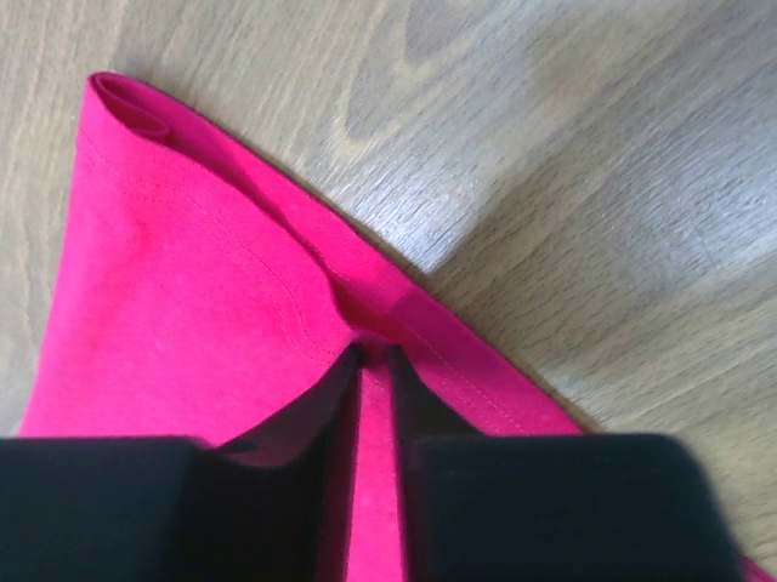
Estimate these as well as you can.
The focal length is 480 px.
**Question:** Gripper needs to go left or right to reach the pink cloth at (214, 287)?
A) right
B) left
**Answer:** B)

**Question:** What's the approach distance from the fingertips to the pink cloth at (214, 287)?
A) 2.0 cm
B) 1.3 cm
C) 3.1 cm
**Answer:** C)

